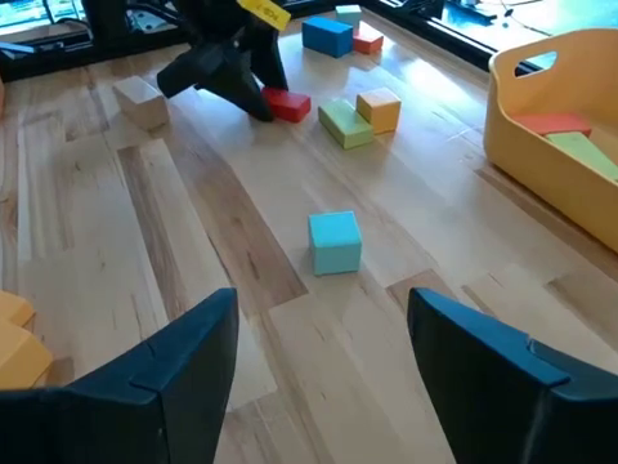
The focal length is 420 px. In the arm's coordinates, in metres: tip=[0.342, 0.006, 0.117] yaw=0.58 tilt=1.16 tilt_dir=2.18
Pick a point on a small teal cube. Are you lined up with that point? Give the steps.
Small teal cube: pixel (334, 226)
Spot straight below the gripper: below the picture
Gap right in the picture: about 0.012 m
Gap up in the picture: about 0.130 m
Picture right, in the arm's axes = (cos(yaw), sin(yaw)) = (cos(0.58), sin(0.58)) = (0.836, 0.548)
Picture up, in the arm's axes = (-sin(yaw), cos(yaw)) = (-0.548, 0.836)
Move = gap right * picture right + gap up * picture up = 0.012 * (0.836, 0.548) + 0.130 * (-0.548, 0.836) = (-0.061, 0.115) m
New position = tip + move = (0.342, 0.006) + (-0.061, 0.115) = (0.281, 0.121) m
Distance to move = sqrt((-0.061)^2 + 0.115^2) = 0.130 m
Lined up (within 0.02 m)? 0.130 >= 0.02, so no
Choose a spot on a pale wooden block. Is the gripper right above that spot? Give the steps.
Pale wooden block: pixel (142, 102)
Spot straight below the gripper: below the picture
Gap right in the picture: about -0.156 m
Gap up in the picture: about 0.303 m
Picture right, in the arm's axes = (cos(yaw), sin(yaw)) = (cos(0.58), sin(0.58)) = (0.836, 0.548)
Picture up, in the arm's axes = (-sin(yaw), cos(yaw)) = (-0.548, 0.836)
Move = gap right * picture right + gap up * picture up = -0.156 * (0.836, 0.548) + 0.303 * (-0.548, 0.836) = (-0.296, 0.168) m
New position = tip + move = (0.342, 0.006) + (-0.296, 0.168) = (0.046, 0.174) m
Distance to move = sqrt((-0.296)^2 + 0.168^2) = 0.340 m
Lined up (within 0.02 m)? 0.340 >= 0.02, so no
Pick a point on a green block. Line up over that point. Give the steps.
Green block: pixel (345, 123)
Spot straight below the gripper: below the picture
Gap right in the picture: about 0.033 m
Gap up in the picture: about 0.276 m
Picture right, in the arm's axes = (cos(yaw), sin(yaw)) = (cos(0.58), sin(0.58)) = (0.836, 0.548)
Picture up, in the arm's axes = (-sin(yaw), cos(yaw)) = (-0.548, 0.836)
Move = gap right * picture right + gap up * picture up = 0.033 * (0.836, 0.548) + 0.276 * (-0.548, 0.836) = (-0.124, 0.249) m
New position = tip + move = (0.342, 0.006) + (-0.124, 0.249) = (0.218, 0.255) m
Distance to move = sqrt((-0.124)^2 + 0.249^2) = 0.278 m
Already lined up (within 0.02 m)? 0.278 >= 0.02, so no
